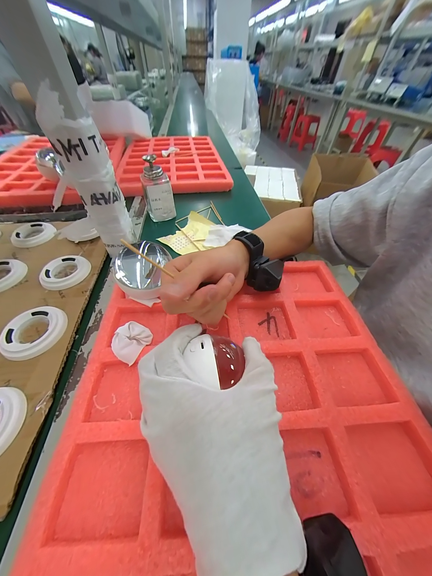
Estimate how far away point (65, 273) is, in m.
0.30
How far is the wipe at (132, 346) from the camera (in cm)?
22.1
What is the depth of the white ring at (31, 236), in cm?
36.7
